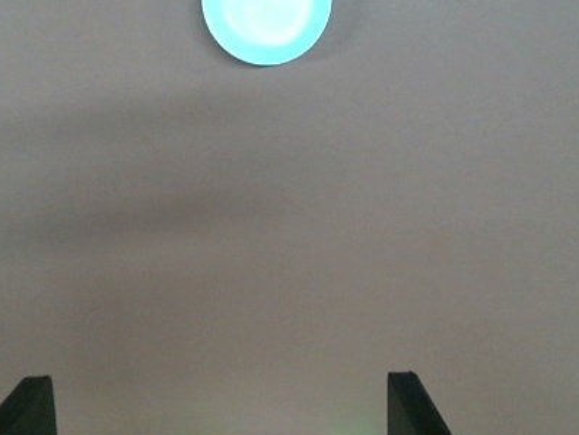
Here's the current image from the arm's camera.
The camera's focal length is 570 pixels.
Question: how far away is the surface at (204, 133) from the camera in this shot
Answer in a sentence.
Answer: The camera is separated from the surface at (204, 133) by 58.8 centimeters.

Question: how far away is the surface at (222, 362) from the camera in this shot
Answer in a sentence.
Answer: The camera is separated from the surface at (222, 362) by 68.3 centimeters.

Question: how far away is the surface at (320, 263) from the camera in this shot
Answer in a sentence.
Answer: The camera is separated from the surface at (320, 263) by 64.2 centimeters.

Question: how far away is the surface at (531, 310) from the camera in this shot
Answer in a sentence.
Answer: The camera is separated from the surface at (531, 310) by 67.0 centimeters.

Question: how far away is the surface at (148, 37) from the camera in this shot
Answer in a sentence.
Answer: The camera is separated from the surface at (148, 37) by 55.2 centimeters.

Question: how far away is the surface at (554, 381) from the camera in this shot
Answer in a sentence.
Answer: The camera is separated from the surface at (554, 381) by 70.5 centimeters.

